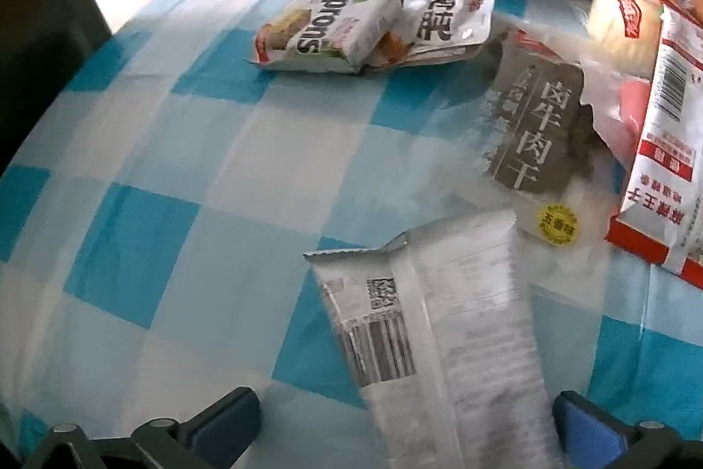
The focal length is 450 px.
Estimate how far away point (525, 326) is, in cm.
13.5
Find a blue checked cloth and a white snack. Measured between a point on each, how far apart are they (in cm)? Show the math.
Blue checked cloth: pixel (130, 277), depth ≈ 16.2 cm
White snack: pixel (427, 312), depth ≈ 13.9 cm
Offset across the image ≈ 12.2 cm
Depth offset = 16.2 - 13.9 = 2.3 cm
Distance = √(offset across the image² + depth offset²) = √(12.2² + 2.3²) = 12.4 cm
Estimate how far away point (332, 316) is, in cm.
14.3
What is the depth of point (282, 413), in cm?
14.6
